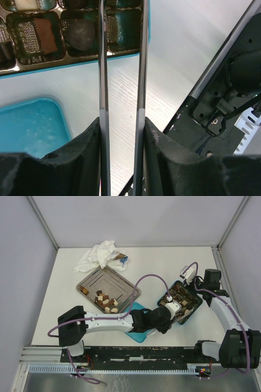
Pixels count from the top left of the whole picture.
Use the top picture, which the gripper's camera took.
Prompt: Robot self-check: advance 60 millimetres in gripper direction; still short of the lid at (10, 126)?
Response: No

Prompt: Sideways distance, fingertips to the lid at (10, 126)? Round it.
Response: Best guess: 0.14 metres left.

